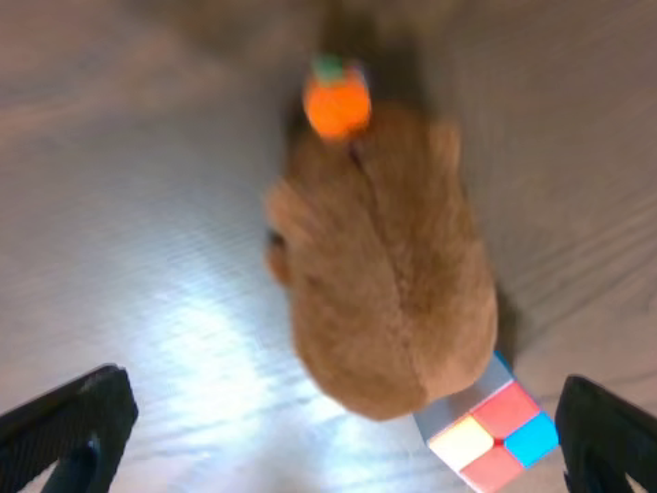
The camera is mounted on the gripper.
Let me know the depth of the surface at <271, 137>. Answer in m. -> 0.191 m
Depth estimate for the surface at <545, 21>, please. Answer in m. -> 0.188 m
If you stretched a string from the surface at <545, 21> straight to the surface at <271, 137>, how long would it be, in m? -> 0.129 m
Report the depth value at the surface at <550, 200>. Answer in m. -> 0.218 m
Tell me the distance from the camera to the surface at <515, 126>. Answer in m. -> 0.202 m
